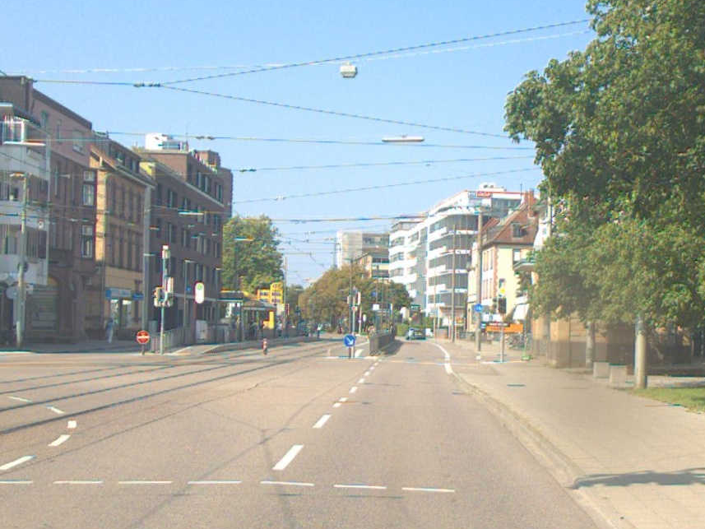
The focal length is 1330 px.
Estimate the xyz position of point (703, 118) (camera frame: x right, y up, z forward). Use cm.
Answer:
(586, 233, 2196)

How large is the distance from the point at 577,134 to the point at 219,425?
27.8 feet

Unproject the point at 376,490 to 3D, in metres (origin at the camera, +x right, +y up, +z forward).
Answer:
(0.22, -2.00, 12.25)

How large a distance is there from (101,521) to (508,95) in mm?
15074

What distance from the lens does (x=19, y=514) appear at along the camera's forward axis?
35.1 feet

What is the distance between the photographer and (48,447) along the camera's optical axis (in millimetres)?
16935

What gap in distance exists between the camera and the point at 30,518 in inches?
410

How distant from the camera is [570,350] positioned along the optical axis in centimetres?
5425

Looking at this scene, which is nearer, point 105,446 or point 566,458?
point 566,458

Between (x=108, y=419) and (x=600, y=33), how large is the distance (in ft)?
32.5

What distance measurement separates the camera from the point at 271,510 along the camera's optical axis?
10.8m

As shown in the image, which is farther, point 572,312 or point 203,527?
point 572,312

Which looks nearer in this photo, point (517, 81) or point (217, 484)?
point (217, 484)

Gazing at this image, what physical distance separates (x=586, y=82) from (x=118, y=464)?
35.4 ft

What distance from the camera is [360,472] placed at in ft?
45.1

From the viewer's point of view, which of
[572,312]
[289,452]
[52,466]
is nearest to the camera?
[52,466]

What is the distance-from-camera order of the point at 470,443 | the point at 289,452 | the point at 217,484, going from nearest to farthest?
the point at 217,484 < the point at 289,452 < the point at 470,443

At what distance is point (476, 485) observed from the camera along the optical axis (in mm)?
13056

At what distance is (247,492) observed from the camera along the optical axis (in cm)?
1195

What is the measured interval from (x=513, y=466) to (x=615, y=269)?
2109 centimetres

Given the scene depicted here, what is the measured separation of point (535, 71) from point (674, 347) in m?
32.2

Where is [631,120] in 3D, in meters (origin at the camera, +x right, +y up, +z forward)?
(4.92, 2.43, 23.32)

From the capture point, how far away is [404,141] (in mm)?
54088
